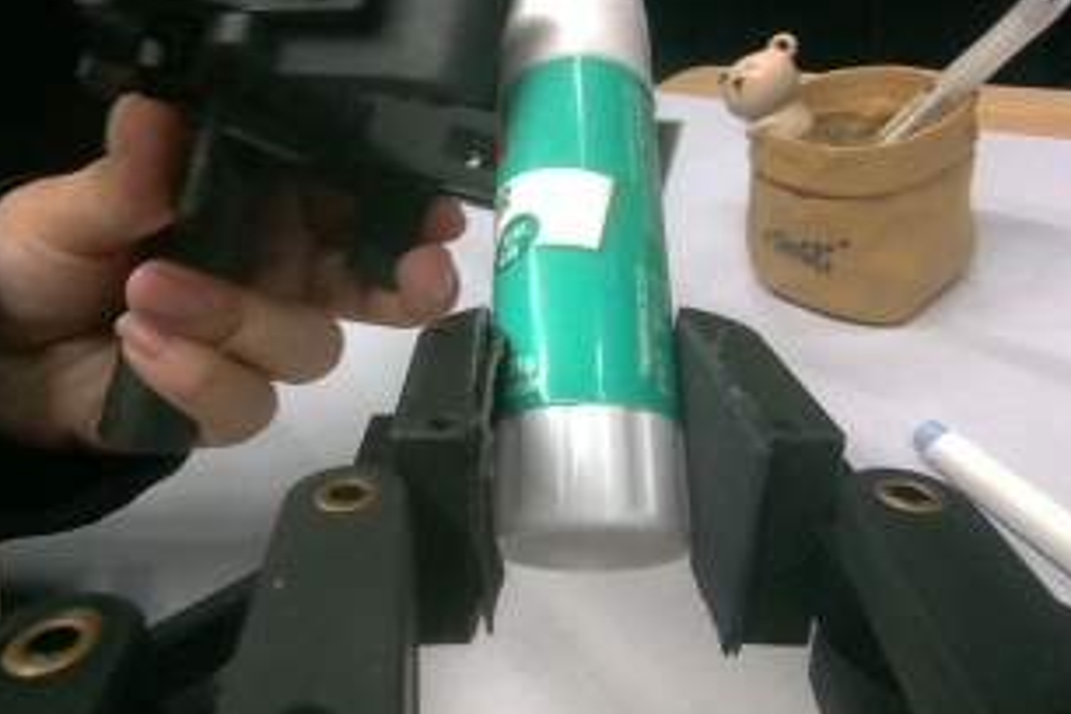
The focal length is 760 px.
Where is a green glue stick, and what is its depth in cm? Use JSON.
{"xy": [579, 250], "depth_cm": 8.7}
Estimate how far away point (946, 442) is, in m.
0.23
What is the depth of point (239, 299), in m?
0.18
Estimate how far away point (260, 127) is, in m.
0.17
